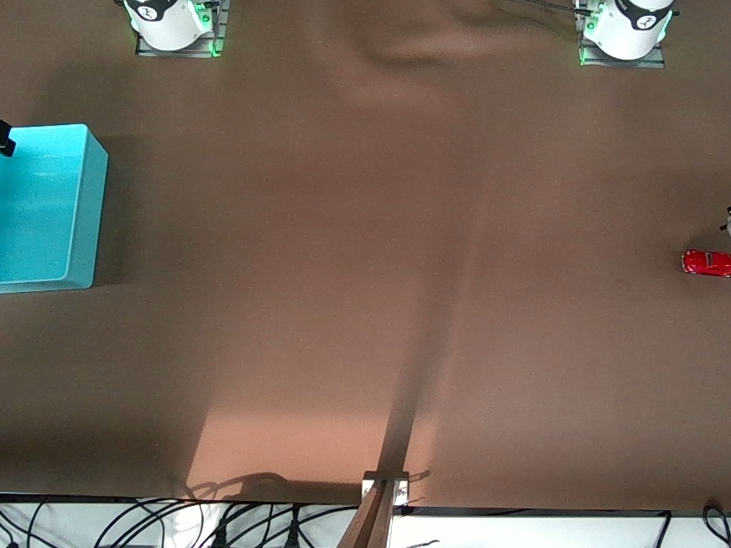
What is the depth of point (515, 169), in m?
1.161
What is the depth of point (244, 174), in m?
1.154
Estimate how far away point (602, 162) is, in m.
1.165
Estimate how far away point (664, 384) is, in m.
1.023
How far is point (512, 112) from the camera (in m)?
1.202
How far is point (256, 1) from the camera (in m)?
1.300
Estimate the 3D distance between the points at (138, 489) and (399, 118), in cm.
87.3
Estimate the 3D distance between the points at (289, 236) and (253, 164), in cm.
18.5
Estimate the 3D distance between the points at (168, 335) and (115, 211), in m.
0.295
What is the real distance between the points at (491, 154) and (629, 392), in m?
0.541
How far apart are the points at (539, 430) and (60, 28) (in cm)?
137.3
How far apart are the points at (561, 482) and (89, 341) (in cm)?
90.9
